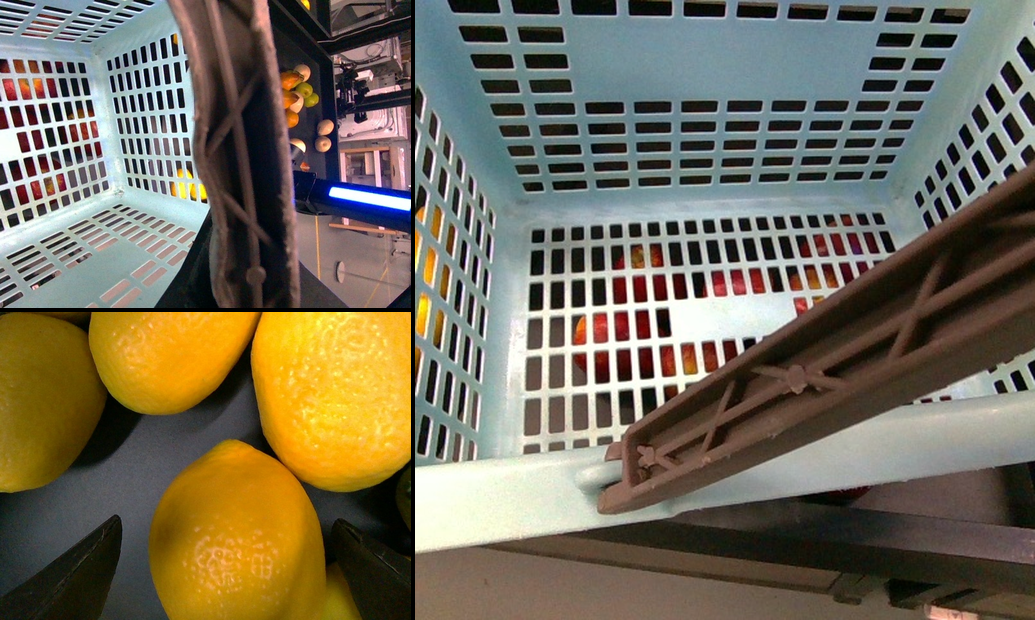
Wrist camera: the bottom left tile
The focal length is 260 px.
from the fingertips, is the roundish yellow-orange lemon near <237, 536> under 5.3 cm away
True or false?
true
